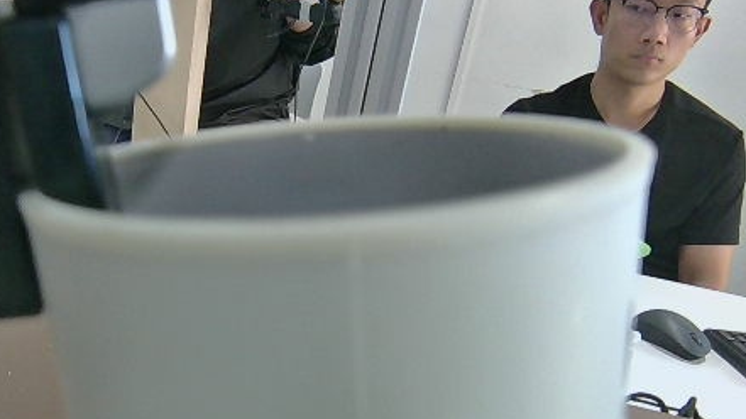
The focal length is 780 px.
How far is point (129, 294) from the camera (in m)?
0.109
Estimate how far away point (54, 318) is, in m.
0.123
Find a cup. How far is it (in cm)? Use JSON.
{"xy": [339, 335], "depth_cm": 10.5}
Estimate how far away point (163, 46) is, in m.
0.123
